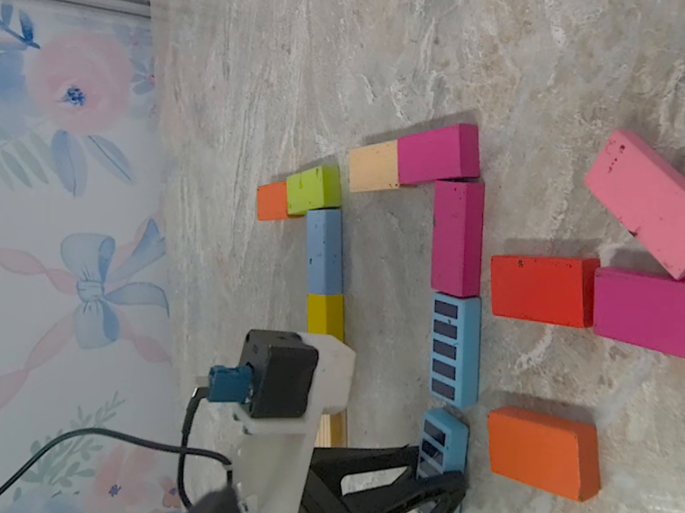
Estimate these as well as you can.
Checking: how far is point (467,256) from my camera right now? Round it.
=> roughly 13 inches
From point (538,277), how far is point (540,10)? Round it.
=> roughly 5 inches
Could you work out the distance between point (467,256) and point (522,279)? Round it.
=> roughly 2 inches
Depth reading at point (538,277)? Round it.
=> roughly 11 inches
How far back from the lens is point (540,10)? Round it.
=> roughly 11 inches
Tell me which of point (522,279) and point (121,111) sits nearer to the lens.
=> point (522,279)
Judge whether point (116,240) lies more than 70 inches away from the camera.
=> no
